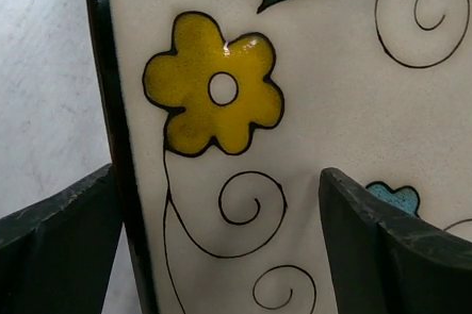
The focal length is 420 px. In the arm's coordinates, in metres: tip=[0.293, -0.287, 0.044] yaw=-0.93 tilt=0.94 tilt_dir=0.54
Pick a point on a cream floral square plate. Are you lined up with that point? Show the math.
Cream floral square plate: pixel (379, 25)
Where the gripper would land if lowered straight down: (223, 176)
Offset right in the picture ≈ 0.050 m
Offset up in the picture ≈ 0.051 m
Picture right, in the arm's axes = (cos(yaw), sin(yaw)) = (cos(-0.93), sin(-0.93)) = (0.598, -0.802)
Picture up, in the arm's axes = (-sin(yaw), cos(yaw)) = (0.802, 0.598)
Move = offset right × picture right + offset up × picture up = 0.050 × (0.598, -0.802) + 0.051 × (0.802, 0.598) = (0.071, -0.010) m
New position = tip + move = (0.293, -0.287) + (0.071, -0.010) = (0.364, -0.297) m
Distance to move = √(0.071² + (-0.010)²) = 0.072 m
Lined up (within 0.02 m)? 0.072 ≥ 0.02, so no
